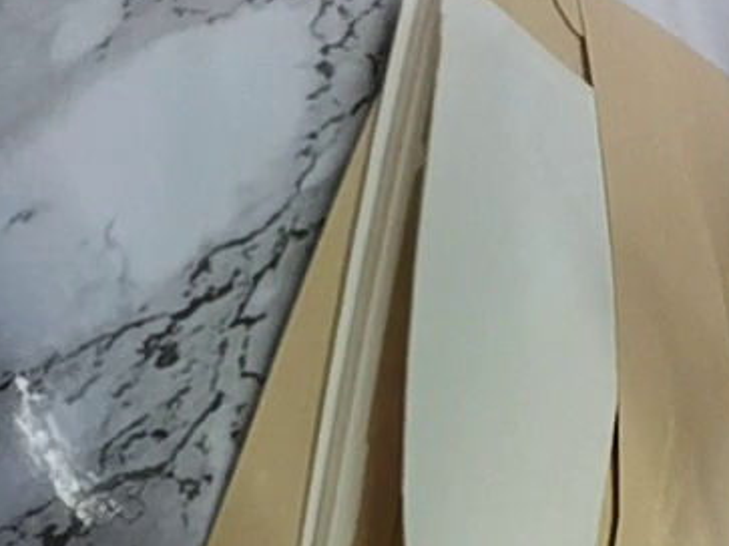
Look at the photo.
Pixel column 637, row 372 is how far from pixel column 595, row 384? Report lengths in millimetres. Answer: 15
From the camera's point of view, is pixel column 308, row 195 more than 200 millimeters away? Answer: no
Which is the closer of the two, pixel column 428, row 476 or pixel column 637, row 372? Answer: pixel column 428, row 476
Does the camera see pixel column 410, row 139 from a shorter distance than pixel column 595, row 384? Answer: yes
